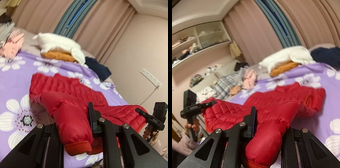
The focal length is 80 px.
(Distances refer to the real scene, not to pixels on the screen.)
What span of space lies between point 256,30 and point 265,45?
0.336m

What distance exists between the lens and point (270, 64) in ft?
2.366

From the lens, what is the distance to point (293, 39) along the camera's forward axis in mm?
1019

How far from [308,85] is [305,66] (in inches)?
6.82

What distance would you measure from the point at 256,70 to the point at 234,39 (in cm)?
100.3

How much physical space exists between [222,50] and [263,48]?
2.981 ft

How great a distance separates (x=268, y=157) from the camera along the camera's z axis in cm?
4.5

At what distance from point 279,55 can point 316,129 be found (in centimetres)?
65.8

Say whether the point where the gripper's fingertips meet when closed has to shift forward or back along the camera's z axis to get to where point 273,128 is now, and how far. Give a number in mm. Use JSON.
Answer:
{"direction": "back", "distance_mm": 61}

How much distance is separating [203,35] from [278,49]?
140.1 cm

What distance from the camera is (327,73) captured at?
38.4 cm

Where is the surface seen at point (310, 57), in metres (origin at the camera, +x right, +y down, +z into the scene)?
(0.443, -0.231, 0.536)

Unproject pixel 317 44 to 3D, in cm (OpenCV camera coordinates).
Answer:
(86.9, -59.3, 82.4)

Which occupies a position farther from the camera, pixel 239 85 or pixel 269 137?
pixel 239 85

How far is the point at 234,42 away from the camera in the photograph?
1.535 m

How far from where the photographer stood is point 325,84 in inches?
12.76

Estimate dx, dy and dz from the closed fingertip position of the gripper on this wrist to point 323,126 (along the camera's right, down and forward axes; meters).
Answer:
(0.215, 0.095, 0.044)

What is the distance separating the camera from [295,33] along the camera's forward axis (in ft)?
3.076

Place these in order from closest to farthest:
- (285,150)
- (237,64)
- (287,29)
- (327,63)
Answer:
(285,150) < (327,63) < (287,29) < (237,64)

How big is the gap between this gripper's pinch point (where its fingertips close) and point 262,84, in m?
0.682

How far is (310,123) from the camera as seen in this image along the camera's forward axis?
8.46 inches

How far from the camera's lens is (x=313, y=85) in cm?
39.2

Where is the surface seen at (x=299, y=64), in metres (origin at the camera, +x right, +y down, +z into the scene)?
(0.342, -0.159, 0.562)

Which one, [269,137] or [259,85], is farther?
[259,85]

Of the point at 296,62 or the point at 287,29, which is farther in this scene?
the point at 287,29

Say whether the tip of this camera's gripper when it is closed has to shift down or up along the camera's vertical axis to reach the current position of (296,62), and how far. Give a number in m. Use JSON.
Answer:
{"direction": "up", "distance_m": 0.223}

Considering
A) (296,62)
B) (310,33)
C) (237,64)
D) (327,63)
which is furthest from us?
(237,64)
